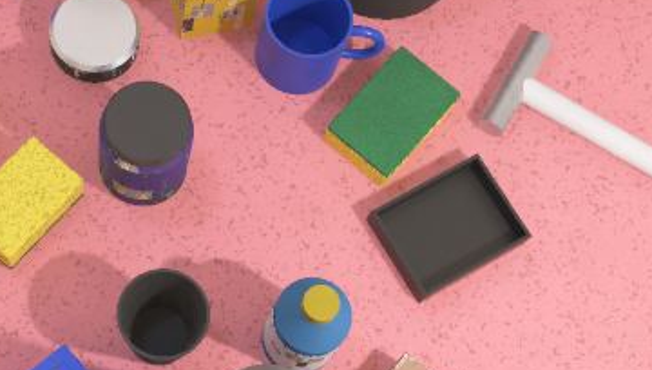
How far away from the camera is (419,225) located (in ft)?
4.208

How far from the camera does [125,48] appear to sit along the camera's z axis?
49.56 inches

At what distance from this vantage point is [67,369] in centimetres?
111.4

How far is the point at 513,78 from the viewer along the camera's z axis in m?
1.322

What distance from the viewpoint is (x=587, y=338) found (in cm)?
127.7

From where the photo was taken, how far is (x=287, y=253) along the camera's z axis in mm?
1256

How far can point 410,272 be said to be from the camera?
124.2 cm

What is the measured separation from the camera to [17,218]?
1185 millimetres
